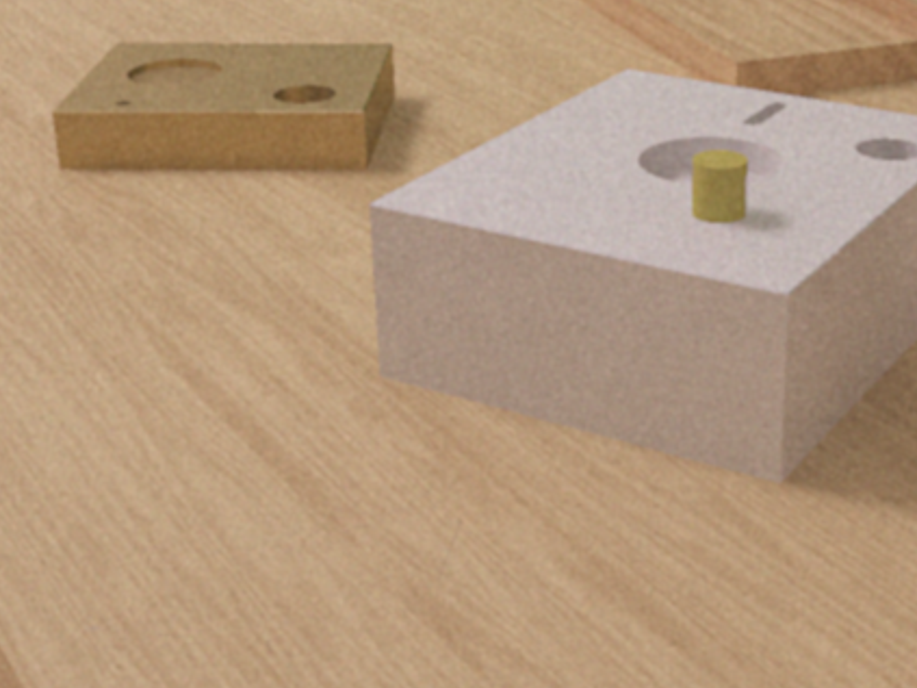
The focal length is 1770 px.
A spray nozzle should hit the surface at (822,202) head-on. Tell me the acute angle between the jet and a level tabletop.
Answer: 90°
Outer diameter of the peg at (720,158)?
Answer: 0.015 m
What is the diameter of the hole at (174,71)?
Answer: 0.037 m
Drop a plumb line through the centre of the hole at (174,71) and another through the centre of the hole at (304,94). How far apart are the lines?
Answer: 0.063 m
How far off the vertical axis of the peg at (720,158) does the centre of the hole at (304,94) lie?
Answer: 0.248 m
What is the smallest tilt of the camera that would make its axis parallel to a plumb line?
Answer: 65°
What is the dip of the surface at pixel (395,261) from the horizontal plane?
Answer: 90°
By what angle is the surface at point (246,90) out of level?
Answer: 0°
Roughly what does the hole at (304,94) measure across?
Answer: 0.024 m
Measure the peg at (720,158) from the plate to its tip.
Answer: 0.016 m
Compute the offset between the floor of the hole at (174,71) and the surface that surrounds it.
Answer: 0.003 m
